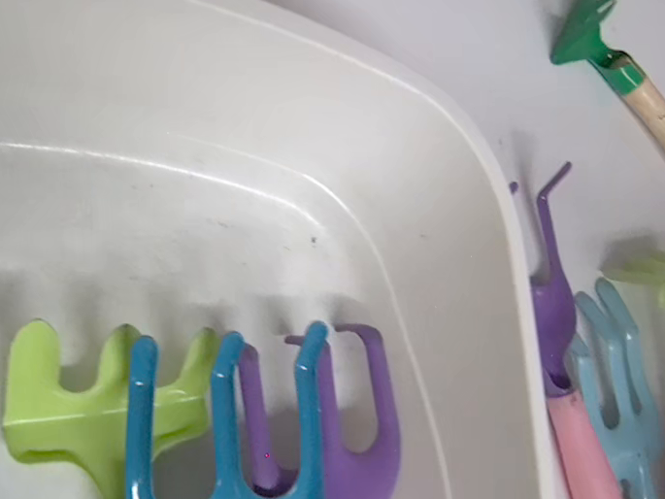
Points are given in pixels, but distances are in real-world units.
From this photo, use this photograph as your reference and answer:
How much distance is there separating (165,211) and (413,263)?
0.341ft

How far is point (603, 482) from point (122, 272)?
27.1 cm

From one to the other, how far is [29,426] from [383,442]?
0.450ft

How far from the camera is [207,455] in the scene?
9.28 inches

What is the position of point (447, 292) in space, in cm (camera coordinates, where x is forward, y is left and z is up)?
(26.7, -4.4, -1.7)

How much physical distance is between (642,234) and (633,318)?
0.176 feet

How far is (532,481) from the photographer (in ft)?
0.774

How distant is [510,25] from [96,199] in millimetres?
276

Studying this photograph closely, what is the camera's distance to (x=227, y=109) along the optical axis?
243mm

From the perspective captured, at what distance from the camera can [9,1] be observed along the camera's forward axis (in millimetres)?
177

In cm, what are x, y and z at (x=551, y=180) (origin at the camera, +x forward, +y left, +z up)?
(40.1, -12.5, 3.6)

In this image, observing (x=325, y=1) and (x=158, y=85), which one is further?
(x=325, y=1)

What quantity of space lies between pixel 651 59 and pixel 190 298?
1.282ft

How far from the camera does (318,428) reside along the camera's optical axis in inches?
9.32

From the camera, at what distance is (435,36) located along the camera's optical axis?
369 mm

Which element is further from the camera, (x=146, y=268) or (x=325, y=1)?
(x=325, y=1)

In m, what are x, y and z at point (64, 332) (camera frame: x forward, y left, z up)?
(0.221, 0.096, -0.028)

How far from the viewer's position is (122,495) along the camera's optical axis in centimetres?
21.2

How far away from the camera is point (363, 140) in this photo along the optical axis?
10.21 inches

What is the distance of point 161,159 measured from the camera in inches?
10.01
